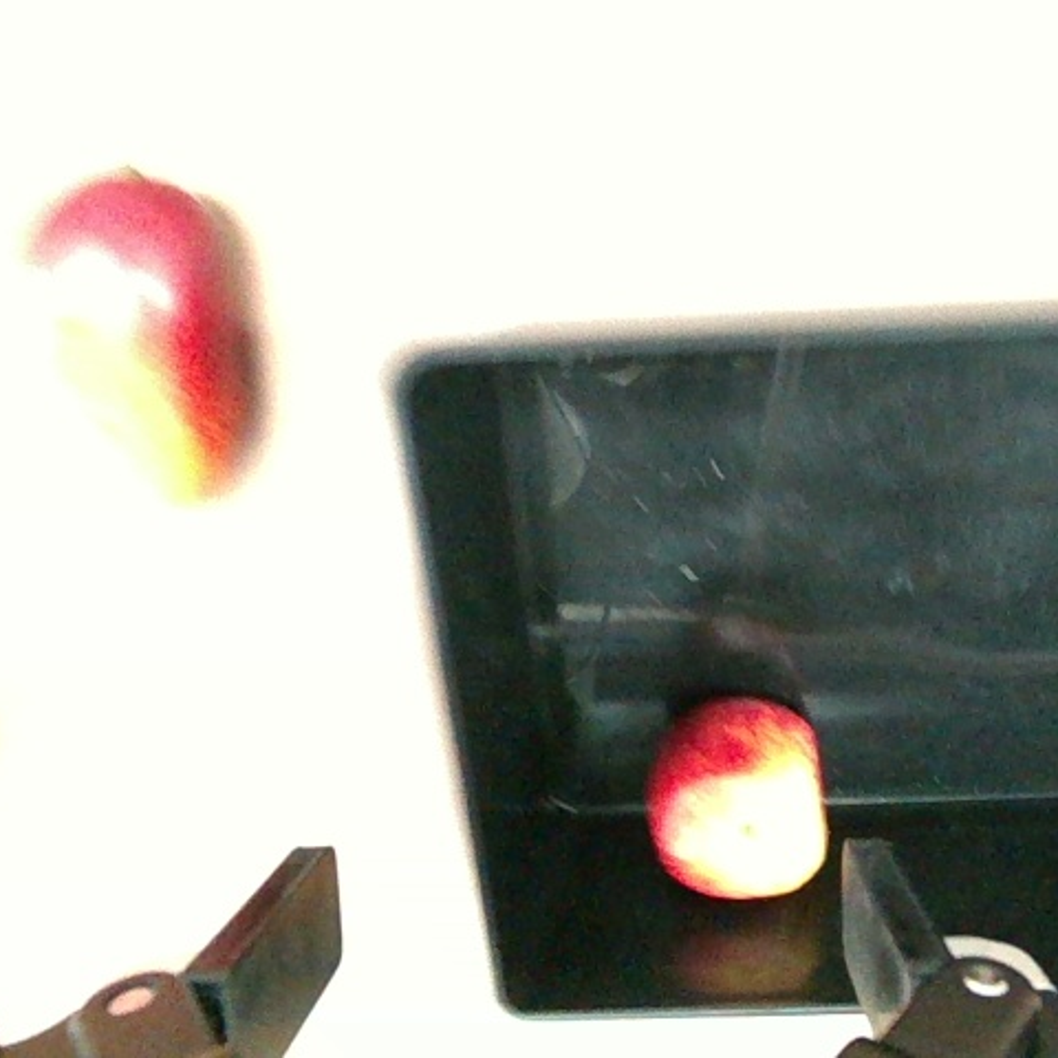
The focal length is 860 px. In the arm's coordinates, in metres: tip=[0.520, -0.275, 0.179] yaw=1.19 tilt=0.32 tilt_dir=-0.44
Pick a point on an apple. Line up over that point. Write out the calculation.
Apple: pixel (739, 832)
Going straight down, the gripper lands at: (632, 513)
Gap right in the picture ≈ 0.040 m
Gap up in the picture ≈ -0.107 m
Picture right, in the arm's axes = (cos(yaw), sin(yaw)) = (cos(1.19), sin(1.19)) = (0.372, 0.928)
Picture up, in the arm's axes = (-sin(yaw), cos(yaw)) = (-0.928, 0.372)
Move = gap right × picture right + gap up × picture up = 0.040 × (0.372, 0.928) + (-0.107) × (-0.928, 0.372) = (0.114, -0.003) m
Target = tip + move = (0.520, -0.275) + (0.114, -0.003) = (0.634, -0.278) m
Distance to move = √(0.114² + (-0.003)²) = 0.114 m
Already lined up (within 0.02 m)? 0.114 ≥ 0.02, so no
